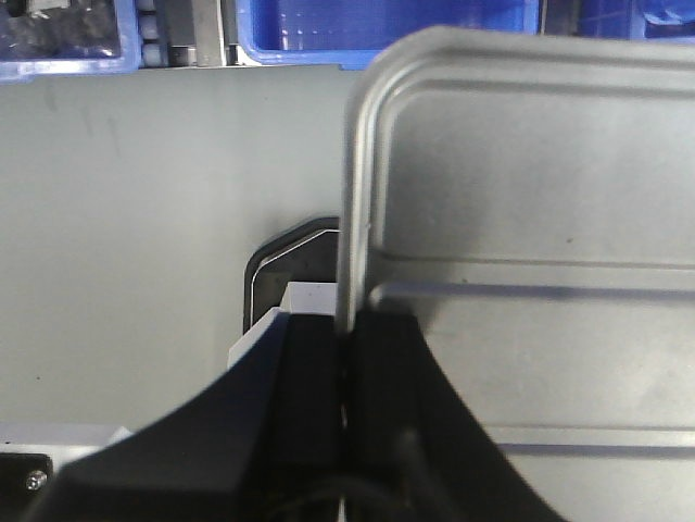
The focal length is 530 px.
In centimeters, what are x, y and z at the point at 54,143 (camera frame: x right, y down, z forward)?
(-54.8, -18.6, 105.8)

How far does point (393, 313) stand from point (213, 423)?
0.053 meters

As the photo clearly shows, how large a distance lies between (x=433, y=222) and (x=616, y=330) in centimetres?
5.3

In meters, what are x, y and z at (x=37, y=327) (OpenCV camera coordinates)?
(-0.651, 0.197, 1.183)

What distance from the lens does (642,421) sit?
137mm

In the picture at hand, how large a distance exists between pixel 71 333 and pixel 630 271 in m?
1.221

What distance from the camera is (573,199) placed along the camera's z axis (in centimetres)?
11.5

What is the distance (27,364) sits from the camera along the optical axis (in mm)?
1272

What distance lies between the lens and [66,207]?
1.062 meters

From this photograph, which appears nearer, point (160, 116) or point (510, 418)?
point (510, 418)

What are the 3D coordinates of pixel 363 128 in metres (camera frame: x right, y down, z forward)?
(0.006, -0.022, 0.107)

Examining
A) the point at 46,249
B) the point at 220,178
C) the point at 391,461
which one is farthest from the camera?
the point at 46,249

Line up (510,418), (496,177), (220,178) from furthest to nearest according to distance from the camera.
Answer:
(220,178), (510,418), (496,177)

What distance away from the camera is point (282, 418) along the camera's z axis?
0.289 feet

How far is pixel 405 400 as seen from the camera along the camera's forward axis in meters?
0.089

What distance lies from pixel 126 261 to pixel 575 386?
946 mm

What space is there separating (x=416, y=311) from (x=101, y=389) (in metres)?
1.247

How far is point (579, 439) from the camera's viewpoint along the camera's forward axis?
0.455 ft

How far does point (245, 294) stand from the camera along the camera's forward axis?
1008 millimetres

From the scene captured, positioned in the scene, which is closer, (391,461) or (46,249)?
(391,461)

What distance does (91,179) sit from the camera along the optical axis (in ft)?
3.466

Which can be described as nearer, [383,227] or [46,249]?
[383,227]

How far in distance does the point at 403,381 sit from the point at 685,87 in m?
0.084
